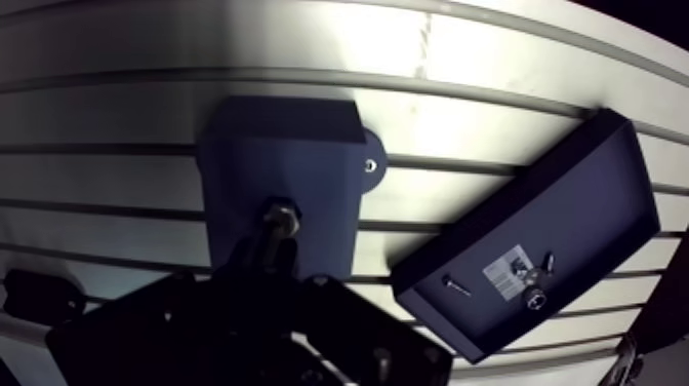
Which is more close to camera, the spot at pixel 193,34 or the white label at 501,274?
the spot at pixel 193,34
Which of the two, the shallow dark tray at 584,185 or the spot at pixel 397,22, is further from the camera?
the shallow dark tray at 584,185
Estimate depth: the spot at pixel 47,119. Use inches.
8.6 inches
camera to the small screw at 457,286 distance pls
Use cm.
29.2 centimeters
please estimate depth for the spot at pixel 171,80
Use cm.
21.6 centimeters
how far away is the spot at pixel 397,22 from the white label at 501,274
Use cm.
20.8 centimeters
